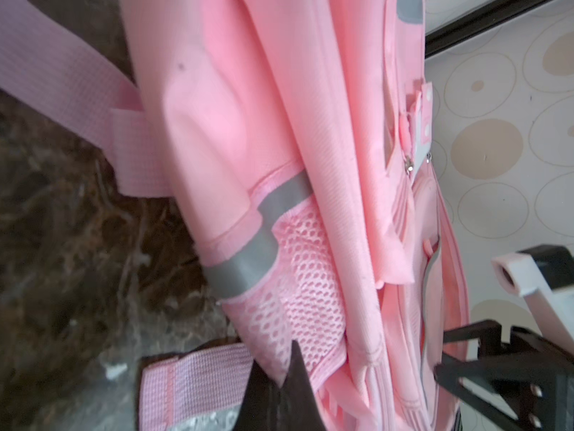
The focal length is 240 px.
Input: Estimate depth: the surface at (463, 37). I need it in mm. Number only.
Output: 452
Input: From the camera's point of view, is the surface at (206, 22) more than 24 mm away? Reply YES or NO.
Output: YES
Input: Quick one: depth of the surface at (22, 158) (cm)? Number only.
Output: 7.7
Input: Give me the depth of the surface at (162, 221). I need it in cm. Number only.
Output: 11.0
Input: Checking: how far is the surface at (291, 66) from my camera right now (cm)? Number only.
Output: 6.3
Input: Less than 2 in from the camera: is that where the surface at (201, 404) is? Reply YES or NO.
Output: NO
